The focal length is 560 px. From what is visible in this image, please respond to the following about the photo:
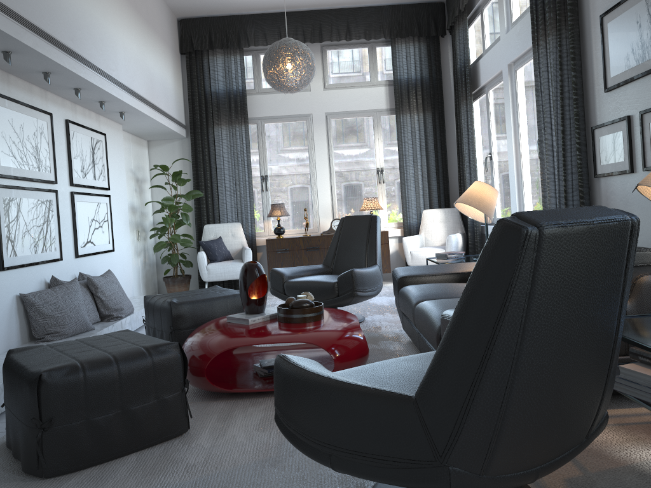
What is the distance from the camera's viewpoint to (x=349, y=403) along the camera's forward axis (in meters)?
1.33

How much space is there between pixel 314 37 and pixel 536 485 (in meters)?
5.91

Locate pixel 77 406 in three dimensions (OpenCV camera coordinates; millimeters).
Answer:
(-866, 649, 1970)

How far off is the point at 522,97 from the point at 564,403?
13.7 ft

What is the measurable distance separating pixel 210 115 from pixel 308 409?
18.8 feet

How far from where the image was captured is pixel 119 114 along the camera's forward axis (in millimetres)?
5175

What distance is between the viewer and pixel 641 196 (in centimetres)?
313

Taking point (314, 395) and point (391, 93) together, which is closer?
point (314, 395)

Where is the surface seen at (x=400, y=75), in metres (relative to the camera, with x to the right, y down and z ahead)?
(0.90, -1.75, 6.74)

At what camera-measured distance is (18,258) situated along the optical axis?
3.56 m

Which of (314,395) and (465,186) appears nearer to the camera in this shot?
(314,395)

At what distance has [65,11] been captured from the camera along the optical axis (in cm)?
363

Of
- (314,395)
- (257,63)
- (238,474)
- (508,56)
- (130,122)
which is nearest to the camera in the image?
(314,395)

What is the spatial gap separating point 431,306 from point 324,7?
4978 millimetres

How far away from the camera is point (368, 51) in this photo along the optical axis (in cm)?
688

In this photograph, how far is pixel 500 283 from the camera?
3.58 ft

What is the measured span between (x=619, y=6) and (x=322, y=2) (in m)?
3.98

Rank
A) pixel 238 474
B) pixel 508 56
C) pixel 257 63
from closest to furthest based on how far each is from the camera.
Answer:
pixel 238 474, pixel 508 56, pixel 257 63

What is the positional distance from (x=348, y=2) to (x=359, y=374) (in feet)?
19.1

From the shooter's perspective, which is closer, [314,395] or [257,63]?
[314,395]

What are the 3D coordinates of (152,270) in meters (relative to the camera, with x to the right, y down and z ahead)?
(-2.07, 0.59, 6.74)

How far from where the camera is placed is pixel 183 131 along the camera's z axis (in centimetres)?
668

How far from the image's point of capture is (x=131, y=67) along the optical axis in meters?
4.89
